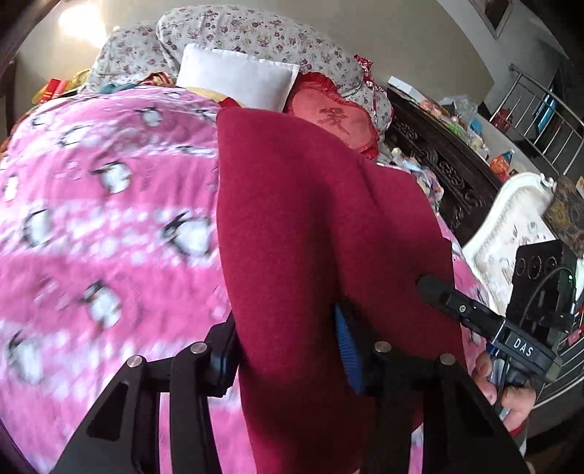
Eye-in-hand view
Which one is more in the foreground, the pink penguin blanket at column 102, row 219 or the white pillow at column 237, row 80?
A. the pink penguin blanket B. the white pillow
A. the pink penguin blanket
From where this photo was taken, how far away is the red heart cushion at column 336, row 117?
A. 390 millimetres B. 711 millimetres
B. 711 millimetres
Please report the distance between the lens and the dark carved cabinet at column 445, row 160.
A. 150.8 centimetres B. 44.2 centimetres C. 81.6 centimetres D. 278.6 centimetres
C. 81.6 centimetres
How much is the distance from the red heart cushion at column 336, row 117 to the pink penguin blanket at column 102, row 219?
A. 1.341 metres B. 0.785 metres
B. 0.785 metres
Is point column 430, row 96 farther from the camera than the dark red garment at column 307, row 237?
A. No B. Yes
B. Yes
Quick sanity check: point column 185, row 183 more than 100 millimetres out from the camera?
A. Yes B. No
A. Yes
